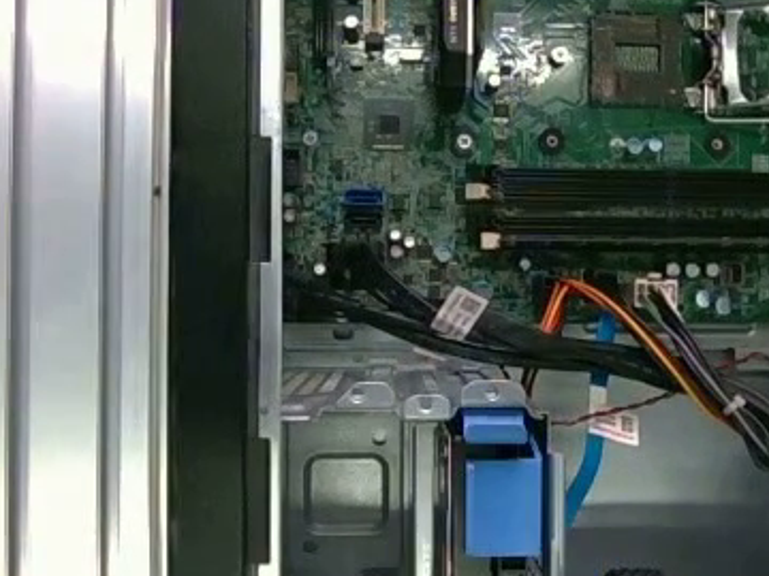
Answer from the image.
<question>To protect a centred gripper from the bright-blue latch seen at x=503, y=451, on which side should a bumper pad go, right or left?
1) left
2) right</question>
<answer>2</answer>
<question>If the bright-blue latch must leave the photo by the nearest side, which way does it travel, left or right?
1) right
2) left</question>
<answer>1</answer>
